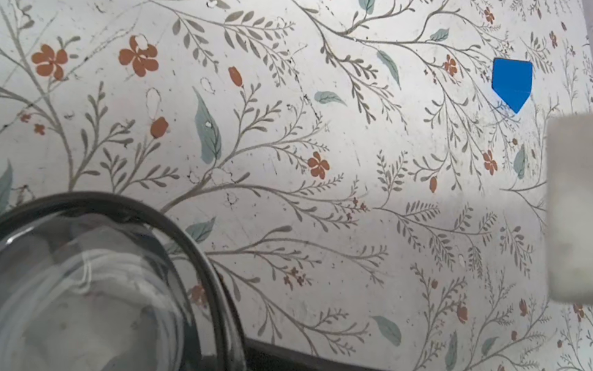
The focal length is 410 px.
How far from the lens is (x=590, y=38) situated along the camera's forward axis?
0.594 meters

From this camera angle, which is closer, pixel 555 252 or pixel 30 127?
pixel 555 252

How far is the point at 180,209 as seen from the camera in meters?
0.164

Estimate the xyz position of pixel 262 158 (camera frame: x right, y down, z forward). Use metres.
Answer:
(-0.018, -0.012, 0.195)

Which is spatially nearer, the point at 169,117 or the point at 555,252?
the point at 555,252

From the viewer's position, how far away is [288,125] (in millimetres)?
209

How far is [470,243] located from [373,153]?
10.3 centimetres

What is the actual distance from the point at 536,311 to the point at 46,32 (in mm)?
368

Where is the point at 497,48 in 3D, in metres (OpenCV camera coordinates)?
(0.163, -0.107, 0.374)

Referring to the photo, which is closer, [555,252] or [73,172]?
[555,252]

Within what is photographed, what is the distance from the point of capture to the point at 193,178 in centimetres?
17.0

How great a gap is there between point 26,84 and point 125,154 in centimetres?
4.1

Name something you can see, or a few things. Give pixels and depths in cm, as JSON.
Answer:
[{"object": "small dark blue block", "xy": [511, 83], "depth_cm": 37.8}]

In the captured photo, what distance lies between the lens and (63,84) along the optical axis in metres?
0.142

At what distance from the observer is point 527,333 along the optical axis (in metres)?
0.329

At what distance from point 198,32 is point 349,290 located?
0.462 ft

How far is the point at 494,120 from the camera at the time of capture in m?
0.349

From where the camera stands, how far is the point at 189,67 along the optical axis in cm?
17.8
